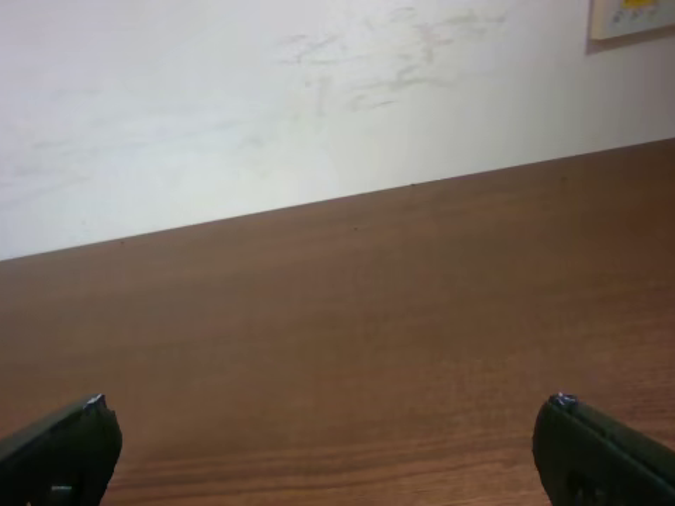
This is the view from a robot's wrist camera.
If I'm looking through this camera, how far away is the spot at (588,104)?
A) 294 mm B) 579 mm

B

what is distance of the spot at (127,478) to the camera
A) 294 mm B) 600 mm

A

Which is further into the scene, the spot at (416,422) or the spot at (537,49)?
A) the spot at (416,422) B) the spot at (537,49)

B

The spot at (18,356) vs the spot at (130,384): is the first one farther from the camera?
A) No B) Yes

B

